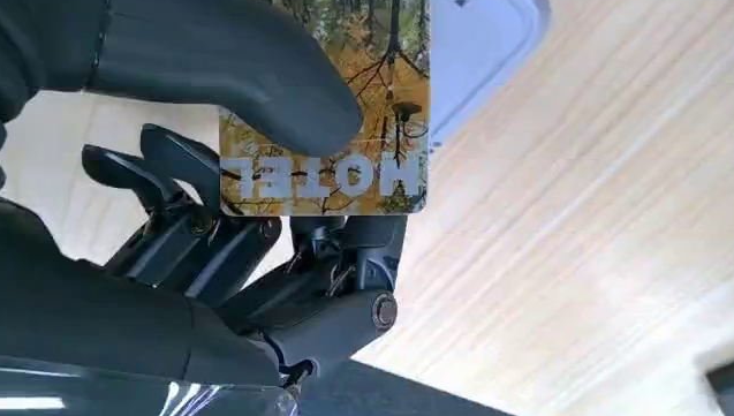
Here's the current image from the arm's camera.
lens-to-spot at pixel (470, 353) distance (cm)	28
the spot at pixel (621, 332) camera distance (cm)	28
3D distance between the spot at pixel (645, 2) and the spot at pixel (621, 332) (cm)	19
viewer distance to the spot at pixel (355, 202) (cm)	12
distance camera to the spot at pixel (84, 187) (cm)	20
